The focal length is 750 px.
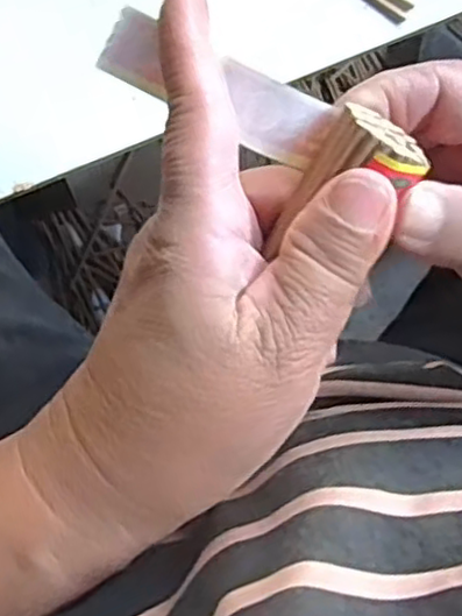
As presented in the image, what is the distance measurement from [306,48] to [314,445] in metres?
0.26

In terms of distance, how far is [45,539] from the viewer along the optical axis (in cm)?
19.5

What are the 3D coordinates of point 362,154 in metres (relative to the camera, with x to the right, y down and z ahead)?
(0.033, -0.039, 0.188)

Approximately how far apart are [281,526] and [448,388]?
0.427 feet

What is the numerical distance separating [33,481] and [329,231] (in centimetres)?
9.8

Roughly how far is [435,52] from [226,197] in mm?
721

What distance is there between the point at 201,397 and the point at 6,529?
0.06m

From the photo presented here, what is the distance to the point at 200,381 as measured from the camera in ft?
0.59

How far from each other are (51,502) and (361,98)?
133 mm

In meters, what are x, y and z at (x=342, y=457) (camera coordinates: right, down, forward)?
(0.029, 0.038, 0.214)

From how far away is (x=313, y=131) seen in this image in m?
0.20

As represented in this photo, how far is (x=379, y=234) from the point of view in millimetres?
189

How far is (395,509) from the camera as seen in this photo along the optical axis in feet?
0.67

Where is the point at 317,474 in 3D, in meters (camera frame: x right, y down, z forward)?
(0.021, 0.041, 0.207)

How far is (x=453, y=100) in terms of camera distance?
0.20 metres

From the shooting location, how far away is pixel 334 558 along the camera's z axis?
186 mm

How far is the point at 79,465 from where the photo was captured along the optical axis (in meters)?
0.19

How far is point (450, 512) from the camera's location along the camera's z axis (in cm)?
20.8
